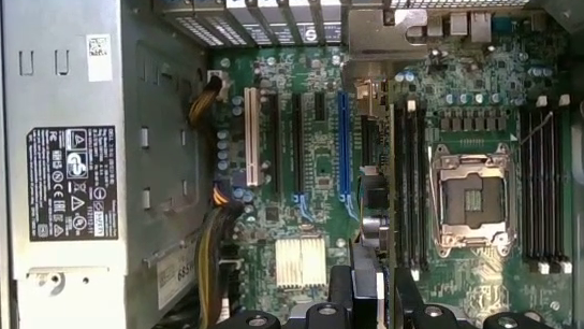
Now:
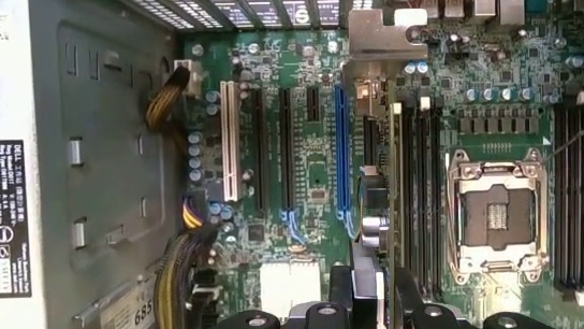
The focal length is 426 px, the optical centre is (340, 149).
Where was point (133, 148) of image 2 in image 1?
[178, 140]
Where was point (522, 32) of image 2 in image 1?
[491, 48]
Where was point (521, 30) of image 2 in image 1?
[490, 46]
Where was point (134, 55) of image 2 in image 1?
[180, 66]
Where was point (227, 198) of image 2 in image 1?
[248, 183]
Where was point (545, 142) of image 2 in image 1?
[513, 138]
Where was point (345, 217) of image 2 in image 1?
[346, 200]
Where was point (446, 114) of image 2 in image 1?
[429, 115]
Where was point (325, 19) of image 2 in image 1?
[330, 38]
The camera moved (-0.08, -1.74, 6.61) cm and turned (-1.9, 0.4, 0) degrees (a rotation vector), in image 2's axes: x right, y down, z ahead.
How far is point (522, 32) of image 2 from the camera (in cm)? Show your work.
Same point in image 1: (491, 48)
Lens distortion: small
Without the rotation = (491, 48) rotated by (1.9, -0.4, 0) degrees = (489, 33)
Disparity in x = 489 - 522 = -33 px
Pixels from centre = 489 - 340 = 149 px
Depth = (focal length × move right - pixels from centre × move ahead) / disparity = (426 × (-0.08) - 149 × 6.61) / (-33) = (-34.08 - 984.89) / (-33) = -1018.97 / (-33) = 30.9 cm
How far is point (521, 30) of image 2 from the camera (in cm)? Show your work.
Same point in image 1: (490, 46)
Lens distortion: small
Without the rotation = (490, 46) rotated by (1.9, -0.4, 0) degrees = (488, 31)
Disparity in x = 488 - 521 = -33 px
Pixels from centre = 488 - 340 = 148 px
Depth = (focal length × move right - pixels from centre × move ahead) / disparity = (426 × (-0.08) - 148 × 6.61) / (-33) = (-34.08 - 978.28) / (-33) = -1012.36 / (-33) = 30.7 cm
